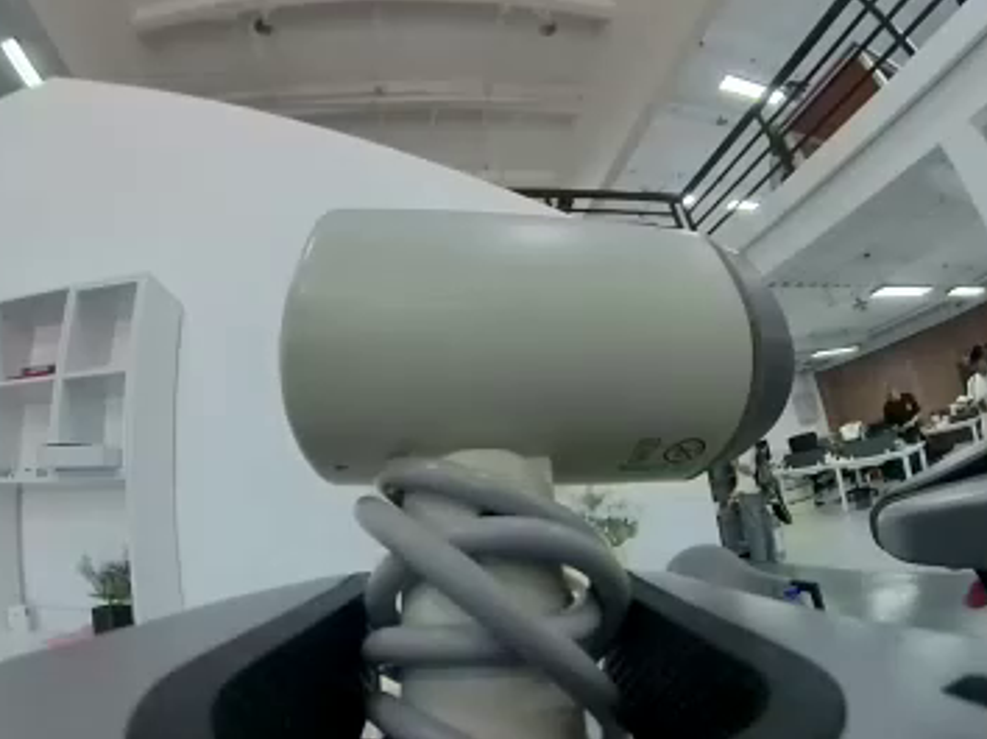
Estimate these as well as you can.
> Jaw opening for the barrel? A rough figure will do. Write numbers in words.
Six centimetres.
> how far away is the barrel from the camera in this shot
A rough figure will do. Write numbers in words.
Ten centimetres.
